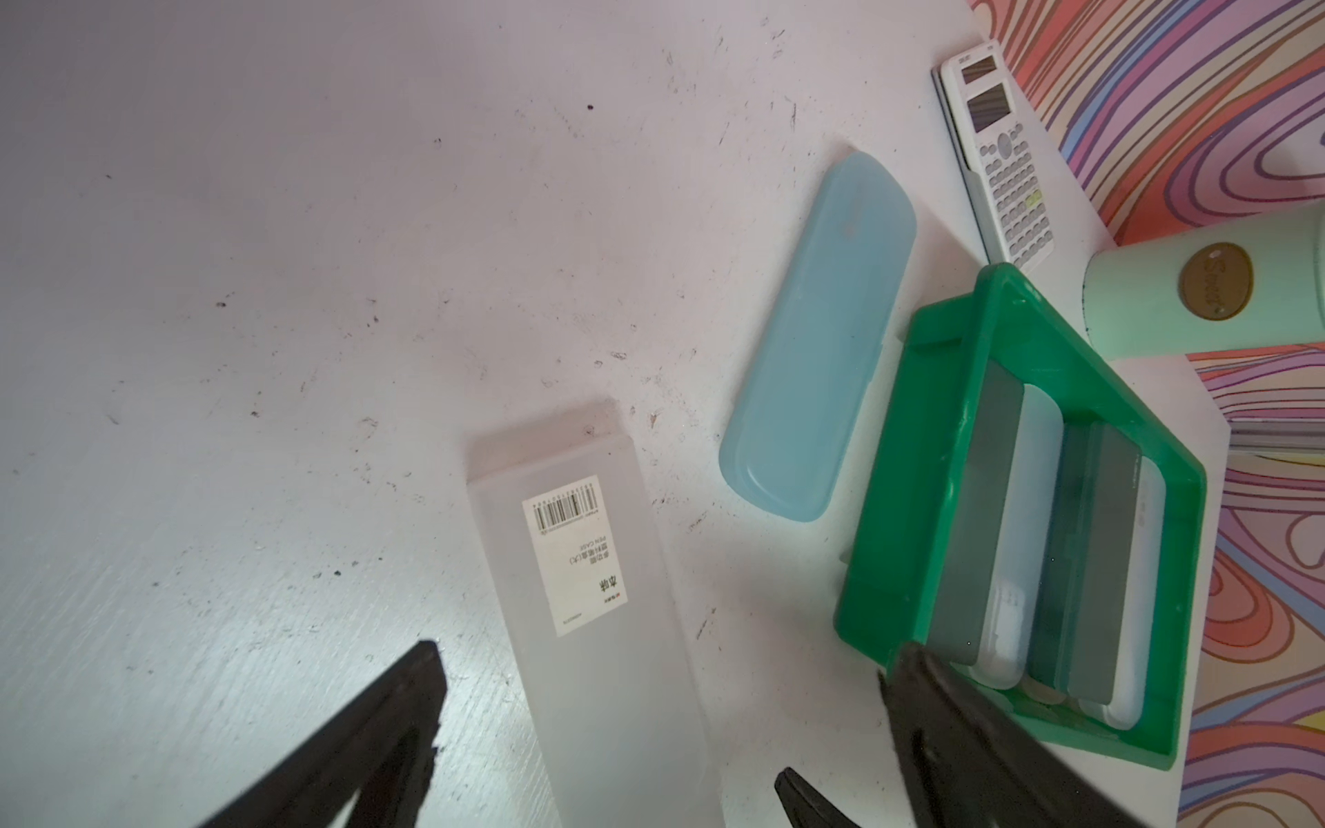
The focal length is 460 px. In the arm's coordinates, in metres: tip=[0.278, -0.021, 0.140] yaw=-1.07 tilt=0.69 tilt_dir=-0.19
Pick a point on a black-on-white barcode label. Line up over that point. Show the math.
Black-on-white barcode label: pixel (568, 521)
Spot straight below the gripper: (531, 540)
Error right in the picture ≈ 0.017 m
Error up in the picture ≈ 0.007 m
Picture right, in the arm's axes = (cos(yaw), sin(yaw)) = (cos(-1.07), sin(-1.07)) = (0.480, -0.877)
Picture up, in the arm's axes = (-sin(yaw), cos(yaw)) = (0.877, 0.480)
Move = error right × picture right + error up × picture up = 0.017 × (0.480, -0.877) + 0.007 × (0.877, 0.480) = (0.014, -0.012) m
Goal = tip + move = (0.278, -0.021) + (0.014, -0.012) = (0.292, -0.033) m
Length of the move = √(0.014² + (-0.012)²) = 0.018 m
Lined up before the move (within 0.02 m)? 0.018 < 0.02, so yes
